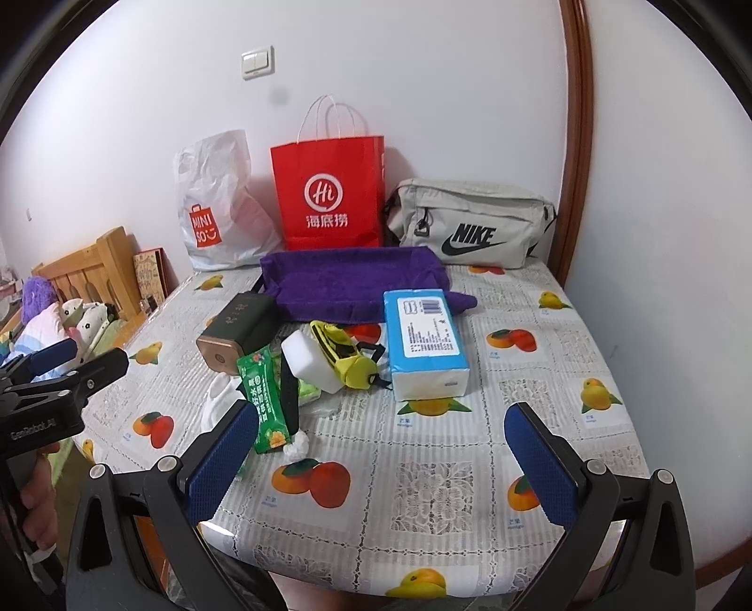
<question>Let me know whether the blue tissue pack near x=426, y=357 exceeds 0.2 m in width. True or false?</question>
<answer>false</answer>
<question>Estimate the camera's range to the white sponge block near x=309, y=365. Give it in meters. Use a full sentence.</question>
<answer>Relative to the camera, the white sponge block near x=309, y=365 sits at a depth of 0.291 m.</answer>
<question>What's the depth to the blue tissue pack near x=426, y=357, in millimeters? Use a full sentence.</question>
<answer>The blue tissue pack near x=426, y=357 lies at roughly 320 mm from the camera.</answer>
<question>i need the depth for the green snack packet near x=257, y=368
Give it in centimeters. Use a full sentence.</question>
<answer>The green snack packet near x=257, y=368 has a depth from the camera of 32.6 cm.</answer>
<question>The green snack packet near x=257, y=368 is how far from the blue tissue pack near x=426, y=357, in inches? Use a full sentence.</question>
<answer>The green snack packet near x=257, y=368 lies at a distance from the blue tissue pack near x=426, y=357 of about 8.0 in.</answer>
